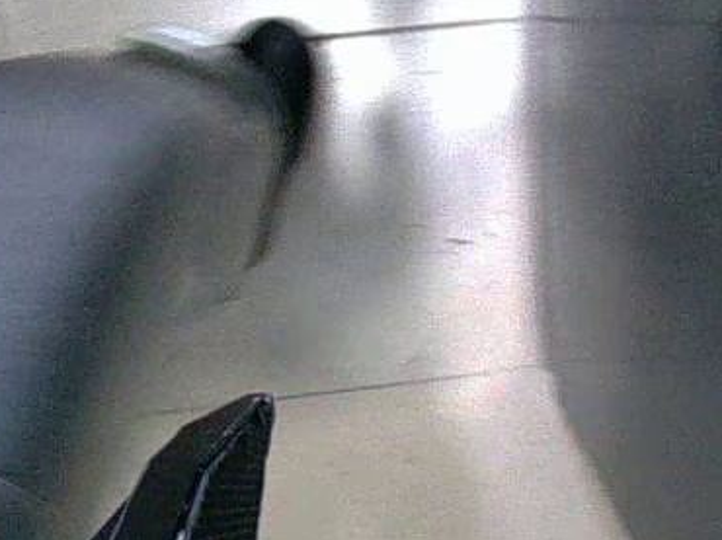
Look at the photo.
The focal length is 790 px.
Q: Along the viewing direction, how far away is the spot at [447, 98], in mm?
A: Approx. 618 mm
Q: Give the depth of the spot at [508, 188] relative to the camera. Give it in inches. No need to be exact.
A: Approx. 25 in
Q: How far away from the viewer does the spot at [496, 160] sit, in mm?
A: Approx. 630 mm
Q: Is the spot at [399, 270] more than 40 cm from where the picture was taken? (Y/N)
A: Y
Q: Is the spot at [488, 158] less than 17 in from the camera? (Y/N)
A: N
